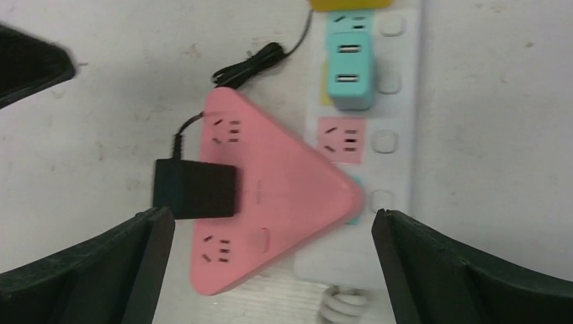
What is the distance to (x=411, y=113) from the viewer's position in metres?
0.254

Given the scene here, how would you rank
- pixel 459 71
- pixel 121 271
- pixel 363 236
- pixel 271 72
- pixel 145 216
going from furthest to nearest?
pixel 271 72, pixel 459 71, pixel 363 236, pixel 145 216, pixel 121 271

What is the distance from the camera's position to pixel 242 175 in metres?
0.251

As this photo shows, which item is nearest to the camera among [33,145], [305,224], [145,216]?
[145,216]

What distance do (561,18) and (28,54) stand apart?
1.082 feet

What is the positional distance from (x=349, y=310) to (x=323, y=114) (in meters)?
0.143

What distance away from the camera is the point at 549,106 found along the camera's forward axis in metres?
0.259

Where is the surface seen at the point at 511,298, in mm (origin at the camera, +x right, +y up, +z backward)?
(41, -25, -65)

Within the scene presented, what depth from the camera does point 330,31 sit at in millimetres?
274

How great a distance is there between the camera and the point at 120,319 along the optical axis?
0.101m

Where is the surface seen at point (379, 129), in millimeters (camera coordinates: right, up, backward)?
(65, 23, -258)

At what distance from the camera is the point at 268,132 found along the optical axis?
24.9 centimetres

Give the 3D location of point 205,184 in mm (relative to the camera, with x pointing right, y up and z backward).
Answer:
(-49, -14, -222)

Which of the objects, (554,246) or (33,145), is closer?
(554,246)

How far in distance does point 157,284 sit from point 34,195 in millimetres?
314

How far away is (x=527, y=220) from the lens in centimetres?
25.5

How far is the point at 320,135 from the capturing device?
267 millimetres

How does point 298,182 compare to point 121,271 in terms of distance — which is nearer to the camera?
point 121,271

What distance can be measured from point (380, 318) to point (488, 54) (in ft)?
0.697

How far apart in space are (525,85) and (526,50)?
0.086ft

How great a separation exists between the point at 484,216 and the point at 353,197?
108 millimetres

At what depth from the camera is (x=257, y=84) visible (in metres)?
0.316

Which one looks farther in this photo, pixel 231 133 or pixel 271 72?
pixel 271 72
